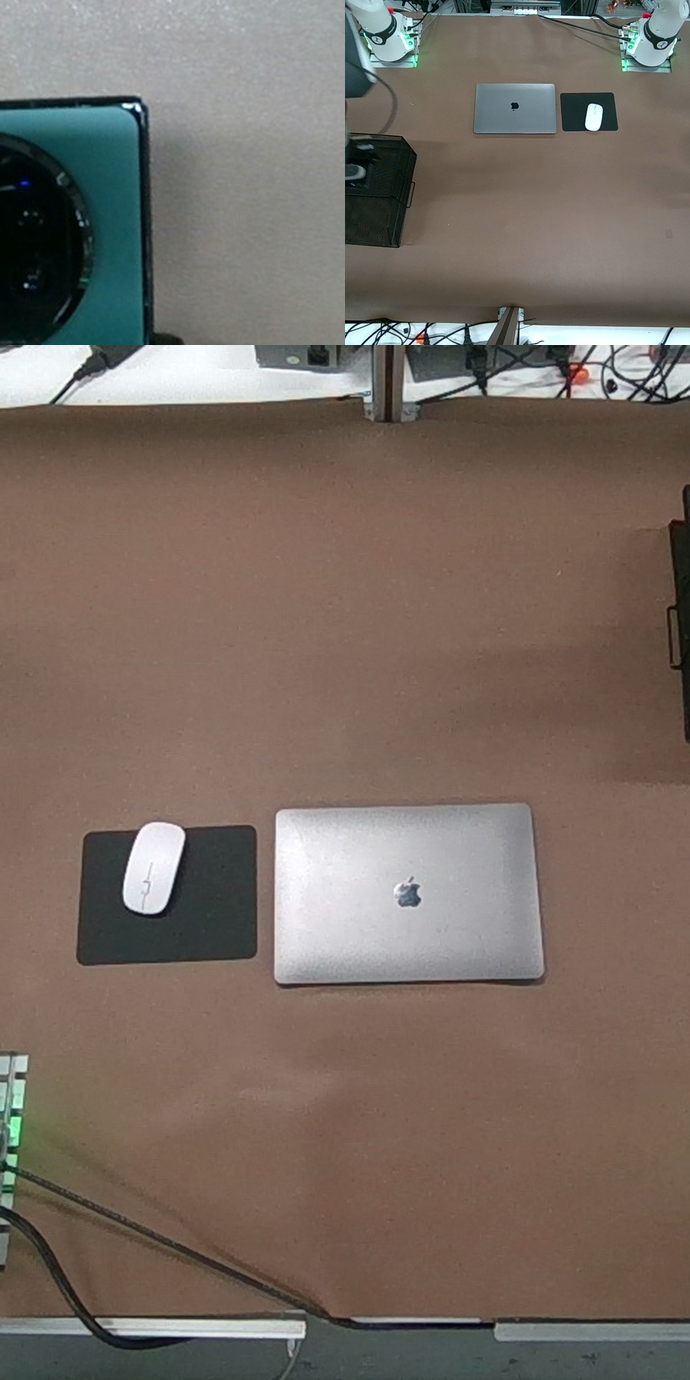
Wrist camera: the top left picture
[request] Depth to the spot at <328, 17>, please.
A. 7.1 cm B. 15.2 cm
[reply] B. 15.2 cm
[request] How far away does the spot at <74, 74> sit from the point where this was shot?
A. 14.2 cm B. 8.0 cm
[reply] A. 14.2 cm
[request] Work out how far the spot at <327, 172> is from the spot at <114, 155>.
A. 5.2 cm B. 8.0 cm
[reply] A. 5.2 cm
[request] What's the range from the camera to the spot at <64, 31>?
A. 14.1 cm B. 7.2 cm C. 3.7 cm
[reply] A. 14.1 cm
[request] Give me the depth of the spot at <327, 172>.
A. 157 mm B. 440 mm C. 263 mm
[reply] A. 157 mm
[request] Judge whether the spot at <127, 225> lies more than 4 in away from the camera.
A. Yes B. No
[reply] A. Yes
